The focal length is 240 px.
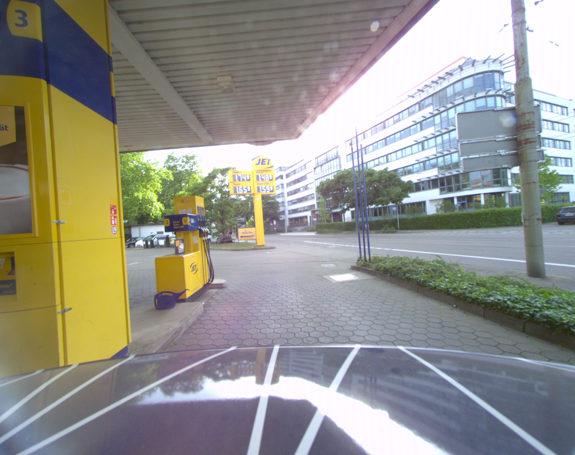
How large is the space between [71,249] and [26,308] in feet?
1.74

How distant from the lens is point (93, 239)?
7.58 ft

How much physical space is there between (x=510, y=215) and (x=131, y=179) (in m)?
44.9

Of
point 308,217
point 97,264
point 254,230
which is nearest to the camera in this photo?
point 97,264

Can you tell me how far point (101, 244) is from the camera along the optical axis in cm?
241

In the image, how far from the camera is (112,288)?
8.32 ft

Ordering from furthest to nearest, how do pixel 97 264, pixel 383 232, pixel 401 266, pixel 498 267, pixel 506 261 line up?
pixel 383 232 → pixel 506 261 → pixel 498 267 → pixel 401 266 → pixel 97 264

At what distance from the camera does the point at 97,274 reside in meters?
2.34

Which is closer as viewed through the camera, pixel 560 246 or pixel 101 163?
pixel 101 163

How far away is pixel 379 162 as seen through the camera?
45998mm

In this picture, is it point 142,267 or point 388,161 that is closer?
point 142,267

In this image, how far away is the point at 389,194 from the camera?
30.2 m

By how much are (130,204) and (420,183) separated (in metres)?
46.4

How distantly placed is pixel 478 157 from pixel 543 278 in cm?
355

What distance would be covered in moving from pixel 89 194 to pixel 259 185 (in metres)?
18.8

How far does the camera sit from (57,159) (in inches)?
78.3

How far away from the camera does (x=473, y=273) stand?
25.8ft

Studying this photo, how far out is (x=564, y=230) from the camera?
18.9 m

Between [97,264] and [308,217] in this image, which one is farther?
[308,217]

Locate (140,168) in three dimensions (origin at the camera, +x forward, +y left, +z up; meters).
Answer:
(35.23, 22.12, 8.85)

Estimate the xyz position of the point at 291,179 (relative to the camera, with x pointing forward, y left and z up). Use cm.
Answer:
(7949, -134, 1604)

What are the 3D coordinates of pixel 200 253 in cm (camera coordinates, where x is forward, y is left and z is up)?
(567, 209, -61)

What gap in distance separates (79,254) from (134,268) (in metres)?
12.6
